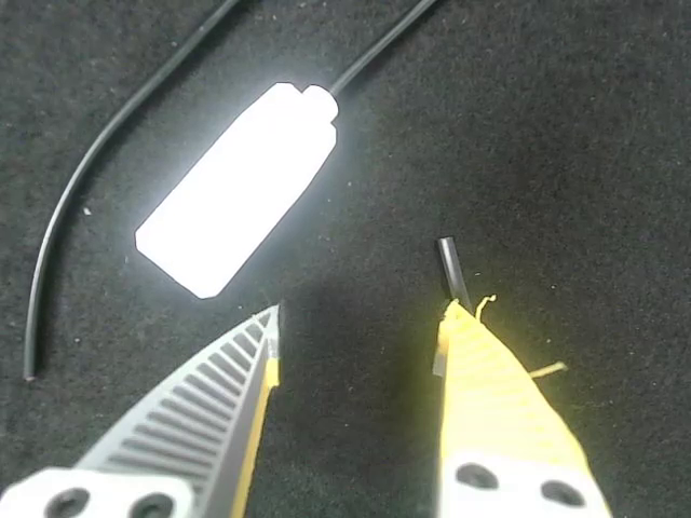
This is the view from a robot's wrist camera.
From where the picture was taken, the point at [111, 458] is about 0.078 m away.
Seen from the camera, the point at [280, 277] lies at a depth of 0.139 m.
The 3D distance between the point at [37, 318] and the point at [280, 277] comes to 0.064 m.
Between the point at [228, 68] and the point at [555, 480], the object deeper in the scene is the point at [228, 68].
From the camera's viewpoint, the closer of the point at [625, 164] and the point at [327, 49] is the point at [327, 49].
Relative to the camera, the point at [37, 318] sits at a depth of 0.128 m.
